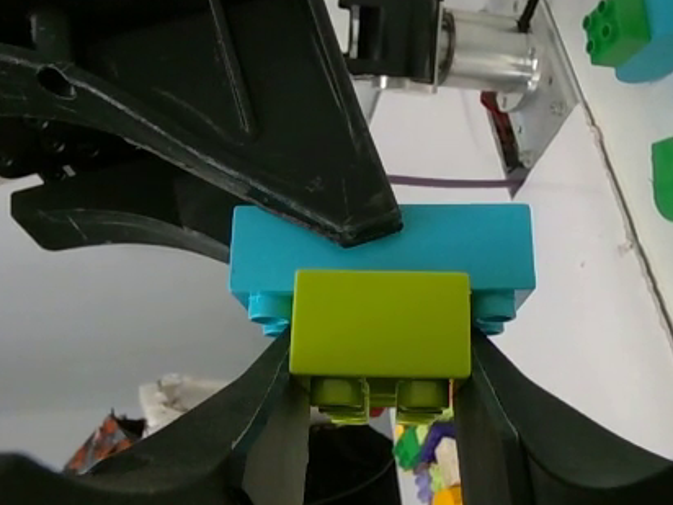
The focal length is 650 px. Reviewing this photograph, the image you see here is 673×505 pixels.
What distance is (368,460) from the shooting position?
3.611ft

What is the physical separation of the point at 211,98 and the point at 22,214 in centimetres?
8.6

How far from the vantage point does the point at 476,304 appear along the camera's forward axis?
0.13 metres

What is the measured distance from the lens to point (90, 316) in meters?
1.51

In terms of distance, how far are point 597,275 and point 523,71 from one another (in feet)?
0.62

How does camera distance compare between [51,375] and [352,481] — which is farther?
[51,375]

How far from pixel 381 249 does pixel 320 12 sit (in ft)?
0.20

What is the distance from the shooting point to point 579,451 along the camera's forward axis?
0.07 meters

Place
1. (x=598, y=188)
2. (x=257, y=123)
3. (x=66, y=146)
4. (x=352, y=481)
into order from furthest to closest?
(x=352, y=481), (x=598, y=188), (x=66, y=146), (x=257, y=123)

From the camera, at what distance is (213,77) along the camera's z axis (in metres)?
0.15

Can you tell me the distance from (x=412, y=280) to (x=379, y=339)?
0.041 feet

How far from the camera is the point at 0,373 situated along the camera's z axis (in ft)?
5.43

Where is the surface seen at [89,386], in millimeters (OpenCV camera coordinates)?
(-659, 358, 1782)

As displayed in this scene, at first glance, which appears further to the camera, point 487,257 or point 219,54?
point 219,54

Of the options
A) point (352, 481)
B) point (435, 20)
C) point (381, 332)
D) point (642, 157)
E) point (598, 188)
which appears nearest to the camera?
point (381, 332)

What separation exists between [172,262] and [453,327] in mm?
1351

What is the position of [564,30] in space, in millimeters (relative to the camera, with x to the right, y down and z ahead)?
(184, -180, 502)

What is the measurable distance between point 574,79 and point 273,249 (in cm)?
42.1

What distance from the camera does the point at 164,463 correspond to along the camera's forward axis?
75 millimetres

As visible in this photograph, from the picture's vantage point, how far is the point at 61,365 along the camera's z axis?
1678 millimetres

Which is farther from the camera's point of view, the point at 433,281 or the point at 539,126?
the point at 539,126

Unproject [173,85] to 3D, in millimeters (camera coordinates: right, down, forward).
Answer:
(-37, -38, 150)

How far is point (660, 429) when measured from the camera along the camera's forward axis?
379 millimetres
